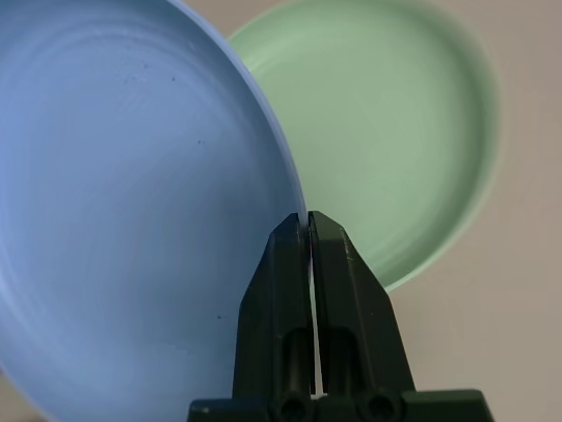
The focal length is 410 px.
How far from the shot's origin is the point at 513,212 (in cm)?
20.4

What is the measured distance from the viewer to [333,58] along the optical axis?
0.832 feet

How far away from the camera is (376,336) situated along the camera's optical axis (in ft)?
0.263

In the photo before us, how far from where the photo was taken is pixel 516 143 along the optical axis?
0.694 feet

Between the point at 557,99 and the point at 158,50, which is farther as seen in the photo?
the point at 557,99

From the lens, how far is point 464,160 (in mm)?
214

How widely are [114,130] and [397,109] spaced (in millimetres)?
153

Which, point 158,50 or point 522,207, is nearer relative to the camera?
point 158,50

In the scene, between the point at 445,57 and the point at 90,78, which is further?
the point at 445,57

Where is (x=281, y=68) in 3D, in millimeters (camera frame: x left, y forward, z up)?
(0, 268, 94)

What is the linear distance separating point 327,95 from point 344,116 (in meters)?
0.019

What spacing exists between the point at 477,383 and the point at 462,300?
3.8 centimetres

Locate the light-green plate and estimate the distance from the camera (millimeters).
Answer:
[406, 124], 228 millimeters

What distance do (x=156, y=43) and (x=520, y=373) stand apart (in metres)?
0.208

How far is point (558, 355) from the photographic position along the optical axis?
18.2 centimetres

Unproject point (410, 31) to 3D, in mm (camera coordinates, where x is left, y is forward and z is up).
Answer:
(-73, 229, 102)

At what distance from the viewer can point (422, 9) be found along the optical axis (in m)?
0.220

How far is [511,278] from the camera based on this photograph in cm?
19.7
